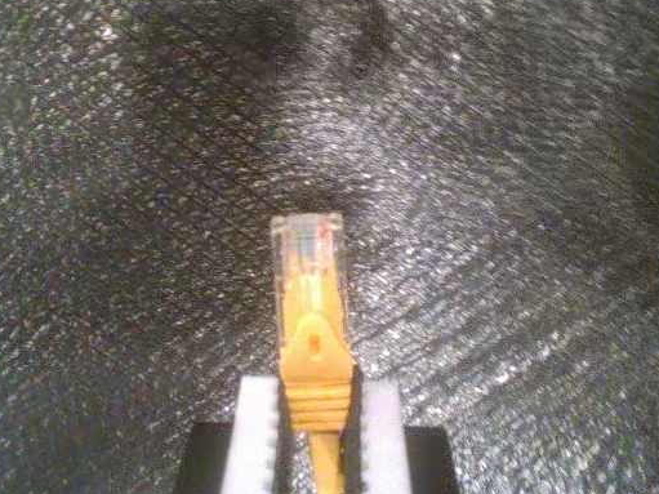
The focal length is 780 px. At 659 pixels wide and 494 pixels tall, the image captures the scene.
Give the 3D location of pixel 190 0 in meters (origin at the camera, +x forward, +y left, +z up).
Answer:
(0.348, 0.062, 0.110)

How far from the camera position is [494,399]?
366 mm

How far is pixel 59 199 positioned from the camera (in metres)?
0.351

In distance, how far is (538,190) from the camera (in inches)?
14.39

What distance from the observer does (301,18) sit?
35.2 centimetres

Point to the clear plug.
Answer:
(307, 261)

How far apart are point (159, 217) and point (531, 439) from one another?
0.198 m

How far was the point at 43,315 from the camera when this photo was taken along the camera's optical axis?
35.4 cm

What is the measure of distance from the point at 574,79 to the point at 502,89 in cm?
3.4

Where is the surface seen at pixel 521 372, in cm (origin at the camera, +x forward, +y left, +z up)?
(36.6, -8.9, -5.8)

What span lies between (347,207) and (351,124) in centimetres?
3.8

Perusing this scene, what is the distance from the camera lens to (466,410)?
36.5 centimetres

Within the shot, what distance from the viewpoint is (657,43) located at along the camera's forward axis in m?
0.365

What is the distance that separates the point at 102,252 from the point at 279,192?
0.083 metres

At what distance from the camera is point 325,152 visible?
35.7 cm
